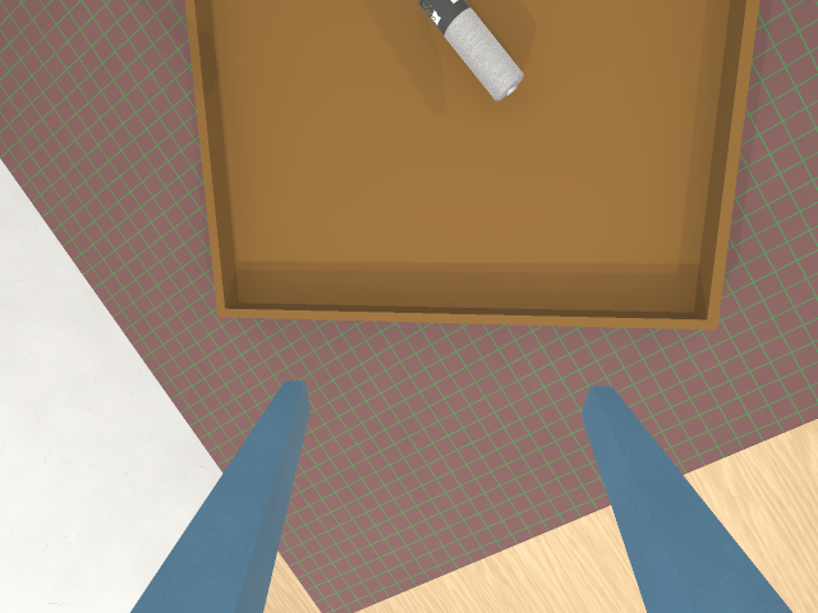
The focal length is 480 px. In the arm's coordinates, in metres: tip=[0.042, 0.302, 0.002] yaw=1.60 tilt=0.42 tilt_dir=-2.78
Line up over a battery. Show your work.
Battery: at (474, 45)
Going straight down, the gripper lands at: (462, 323)
Gap right in the picture ≈ 0.001 m
Gap up in the picture ≈ 0.116 m
Picture right, in the arm's axes = (cos(yaw), sin(yaw)) = (cos(1.60), sin(1.60)) = (-0.029, 1.000)
Picture up, in the arm's axes = (-sin(yaw), cos(yaw)) = (-1.000, -0.029)
Move = gap right × picture right + gap up × picture up = 0.001 × (-0.029, 1.000) + 0.116 × (-1.000, -0.029) = (-0.116, -0.002) m
Goal = tip + move = (0.042, 0.302) + (-0.116, -0.002) = (-0.074, 0.300) m
Length of the move = √((-0.116)² + (-0.002)²) = 0.116 m
Lined up before moving (within 0.02 m)? 0.116 ≥ 0.02, so no
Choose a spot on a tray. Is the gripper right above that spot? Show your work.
Tray: at (462, 178)
Going straight down, the gripper lands at: (462, 323)
Gap right in the picture ≈ -0.002 m
Gap up in the picture ≈ 0.067 m
Picture right, in the arm's axes = (cos(yaw), sin(yaw)) = (cos(1.60), sin(1.60)) = (-0.029, 1.000)
Picture up, in the arm's axes = (-sin(yaw), cos(yaw)) = (-1.000, -0.029)
Move = gap right × picture right + gap up × picture up = -0.002 × (-0.029, 1.000) + 0.067 × (-1.000, -0.029) = (-0.067, -0.004) m
Goal = tip + move = (0.042, 0.302) + (-0.067, -0.004) = (-0.025, 0.298) m
Length of the move = √((-0.067)² + (-0.004)²) = 0.067 m
Lined up (within 0.02 m)? 0.067 ≥ 0.02, so no
